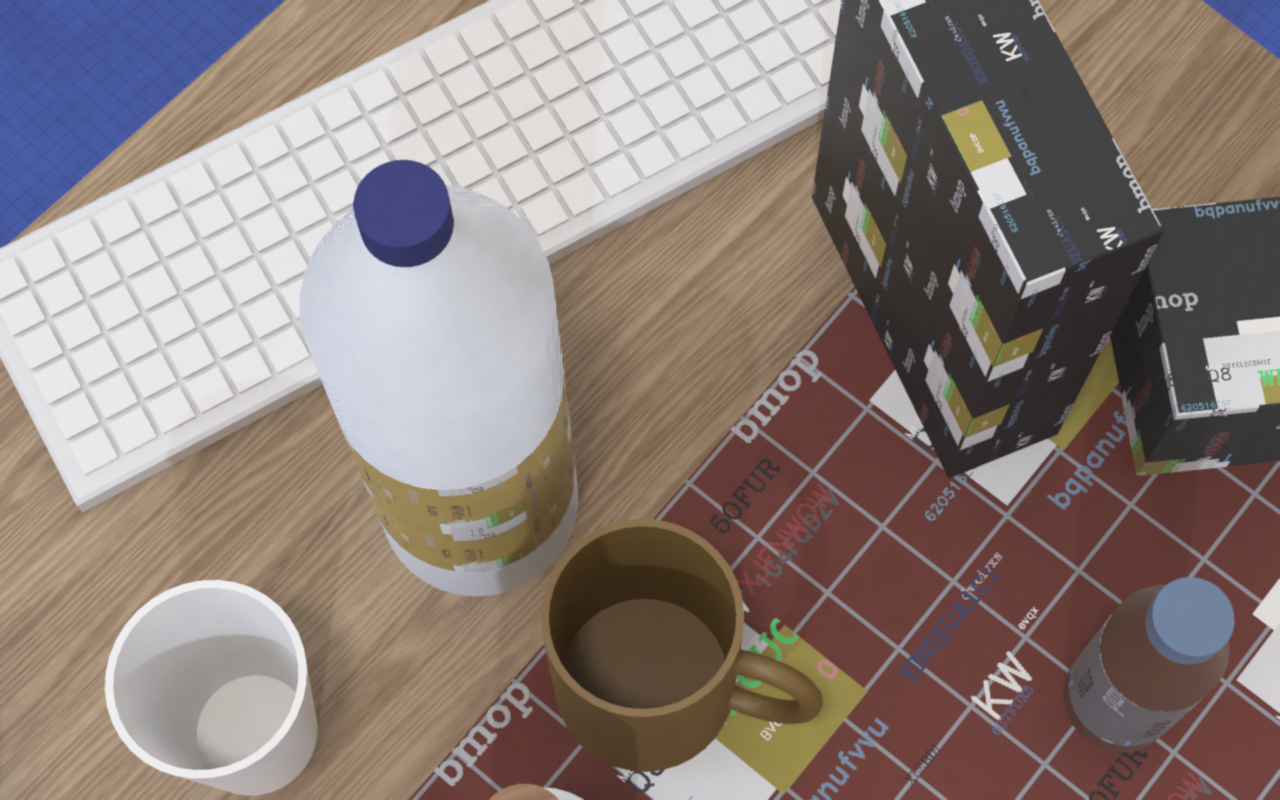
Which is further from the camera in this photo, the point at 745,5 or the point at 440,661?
the point at 745,5

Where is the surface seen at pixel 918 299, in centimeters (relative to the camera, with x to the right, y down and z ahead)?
(11.5, -4.2, 90.7)

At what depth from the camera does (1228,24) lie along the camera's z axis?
3.446 ft

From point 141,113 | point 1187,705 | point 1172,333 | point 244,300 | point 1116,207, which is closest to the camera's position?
point 1116,207

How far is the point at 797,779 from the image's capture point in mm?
928

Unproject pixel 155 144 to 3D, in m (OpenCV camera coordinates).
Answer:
(-0.229, -0.121, 1.034)

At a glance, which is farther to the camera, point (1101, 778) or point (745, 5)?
point (745, 5)

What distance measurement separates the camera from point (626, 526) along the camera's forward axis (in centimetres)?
84.8

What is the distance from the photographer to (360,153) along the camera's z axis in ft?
3.321

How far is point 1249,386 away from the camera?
90.0 cm

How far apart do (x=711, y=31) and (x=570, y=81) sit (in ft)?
0.234

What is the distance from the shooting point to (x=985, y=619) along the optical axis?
95.1cm

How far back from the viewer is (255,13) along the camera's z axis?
1.920 m

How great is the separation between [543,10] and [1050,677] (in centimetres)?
38.9

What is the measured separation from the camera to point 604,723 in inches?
33.44

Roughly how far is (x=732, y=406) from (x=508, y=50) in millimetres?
202

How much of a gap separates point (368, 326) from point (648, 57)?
353mm
